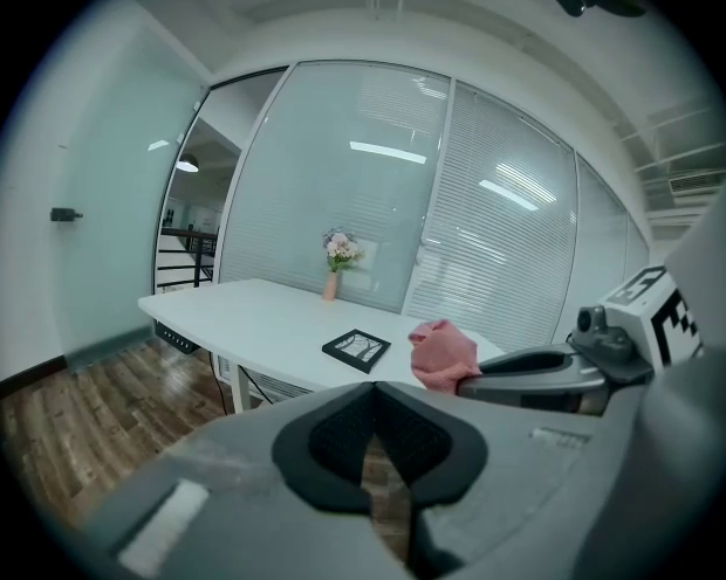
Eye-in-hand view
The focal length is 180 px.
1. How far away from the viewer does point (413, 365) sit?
~15.2 cm.
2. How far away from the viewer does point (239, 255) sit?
~86.0 cm.
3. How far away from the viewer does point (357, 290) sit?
~84.7 cm.
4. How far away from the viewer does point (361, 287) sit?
~84.3 cm.
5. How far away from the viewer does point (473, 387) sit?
~10.6 cm.
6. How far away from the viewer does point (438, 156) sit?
~71.9 cm.
